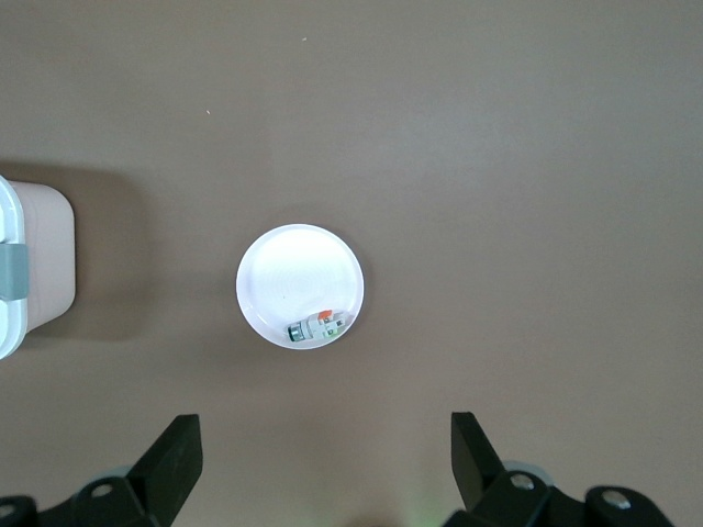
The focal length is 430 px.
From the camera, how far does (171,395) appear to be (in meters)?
0.66

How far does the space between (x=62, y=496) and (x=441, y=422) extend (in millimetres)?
630

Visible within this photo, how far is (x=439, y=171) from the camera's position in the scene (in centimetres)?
60.2

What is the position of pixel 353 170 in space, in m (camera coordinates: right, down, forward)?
(-0.001, -0.134, 0.605)

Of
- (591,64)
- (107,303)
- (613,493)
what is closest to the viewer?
(613,493)

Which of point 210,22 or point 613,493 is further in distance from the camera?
point 210,22

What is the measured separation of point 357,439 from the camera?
668 mm

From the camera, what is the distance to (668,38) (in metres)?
0.57

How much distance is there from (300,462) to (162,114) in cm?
56.6

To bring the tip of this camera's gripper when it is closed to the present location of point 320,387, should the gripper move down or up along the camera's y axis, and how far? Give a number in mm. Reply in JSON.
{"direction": "down", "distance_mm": 128}

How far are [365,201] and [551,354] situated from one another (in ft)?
1.19

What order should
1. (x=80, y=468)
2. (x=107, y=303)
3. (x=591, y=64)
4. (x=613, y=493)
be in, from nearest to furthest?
(x=613, y=493) < (x=591, y=64) < (x=107, y=303) < (x=80, y=468)

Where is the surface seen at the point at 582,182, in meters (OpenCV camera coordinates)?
(0.325, -0.117, 0.600)

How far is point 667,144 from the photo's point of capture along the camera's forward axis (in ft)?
1.94

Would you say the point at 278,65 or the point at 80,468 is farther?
the point at 80,468

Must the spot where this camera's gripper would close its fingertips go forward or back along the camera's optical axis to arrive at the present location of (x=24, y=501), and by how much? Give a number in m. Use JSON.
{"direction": "back", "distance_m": 0.064}

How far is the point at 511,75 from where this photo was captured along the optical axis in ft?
1.90

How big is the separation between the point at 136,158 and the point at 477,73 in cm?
49.5

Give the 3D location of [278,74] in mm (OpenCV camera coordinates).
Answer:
(-105, -265, 587)

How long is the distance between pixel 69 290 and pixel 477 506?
2.214 feet

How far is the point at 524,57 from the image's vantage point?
57.7cm

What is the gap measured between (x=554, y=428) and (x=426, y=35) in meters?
0.61

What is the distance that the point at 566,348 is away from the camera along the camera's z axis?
638mm

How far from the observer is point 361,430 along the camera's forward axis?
2.182ft

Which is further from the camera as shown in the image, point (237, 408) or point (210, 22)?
point (237, 408)

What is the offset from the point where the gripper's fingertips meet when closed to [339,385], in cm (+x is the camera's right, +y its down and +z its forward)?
(-1.1, 12.6, 49.0)

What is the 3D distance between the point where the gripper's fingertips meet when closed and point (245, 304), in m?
0.48
